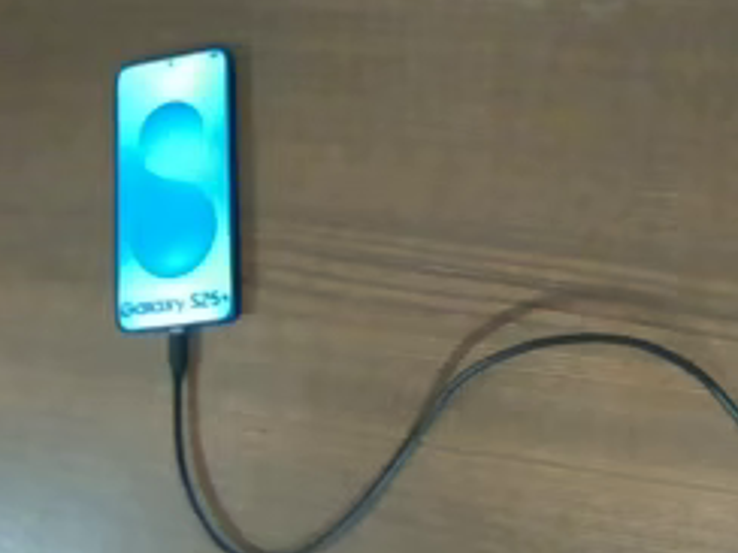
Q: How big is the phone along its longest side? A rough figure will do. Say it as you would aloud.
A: sixteen centimetres
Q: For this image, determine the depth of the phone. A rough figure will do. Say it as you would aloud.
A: fifty-six centimetres
